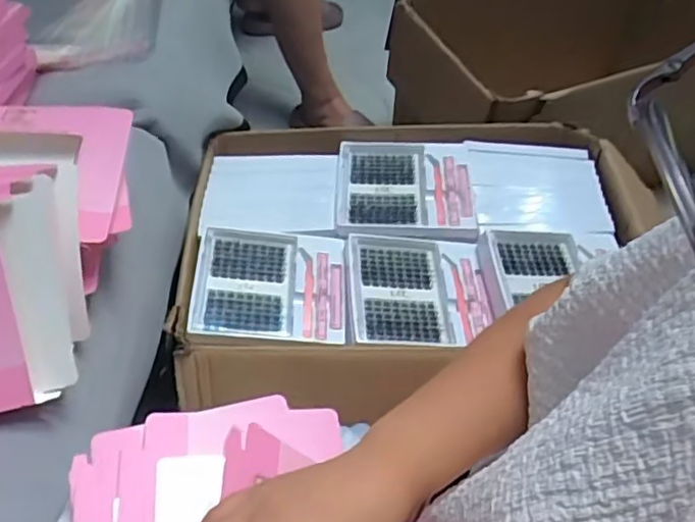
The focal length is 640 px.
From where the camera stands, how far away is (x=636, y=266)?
13.08 inches

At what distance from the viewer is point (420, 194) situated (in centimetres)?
83.2

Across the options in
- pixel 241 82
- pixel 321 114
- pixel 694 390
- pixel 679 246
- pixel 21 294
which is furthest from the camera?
pixel 321 114

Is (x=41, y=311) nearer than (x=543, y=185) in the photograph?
Yes

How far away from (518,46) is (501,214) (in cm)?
63.8

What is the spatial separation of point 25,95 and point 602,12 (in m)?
1.134

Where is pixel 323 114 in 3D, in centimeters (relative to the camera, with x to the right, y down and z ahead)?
(-5.0, -30.2, 132.1)

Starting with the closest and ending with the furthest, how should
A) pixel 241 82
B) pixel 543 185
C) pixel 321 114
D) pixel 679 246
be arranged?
1. pixel 679 246
2. pixel 543 185
3. pixel 241 82
4. pixel 321 114

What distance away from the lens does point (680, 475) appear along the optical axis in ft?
0.811

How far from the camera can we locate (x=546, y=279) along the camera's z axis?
0.757 metres

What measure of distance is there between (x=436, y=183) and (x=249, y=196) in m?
0.246

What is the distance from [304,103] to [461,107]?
35.0cm

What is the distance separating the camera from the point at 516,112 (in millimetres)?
902

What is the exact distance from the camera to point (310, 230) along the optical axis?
0.805 m

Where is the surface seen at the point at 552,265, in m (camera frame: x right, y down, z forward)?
(0.247, 0.006, 0.770)

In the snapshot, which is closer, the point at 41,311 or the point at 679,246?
the point at 679,246

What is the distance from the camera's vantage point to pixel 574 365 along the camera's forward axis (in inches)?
14.86

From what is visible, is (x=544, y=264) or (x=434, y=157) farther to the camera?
(x=434, y=157)

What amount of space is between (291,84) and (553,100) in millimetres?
709

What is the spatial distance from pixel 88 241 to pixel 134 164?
0.638 ft

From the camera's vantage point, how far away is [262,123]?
1472mm

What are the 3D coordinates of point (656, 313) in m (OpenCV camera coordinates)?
(0.143, 0.024, 0.296)

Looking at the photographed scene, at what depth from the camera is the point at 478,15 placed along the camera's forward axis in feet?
3.899
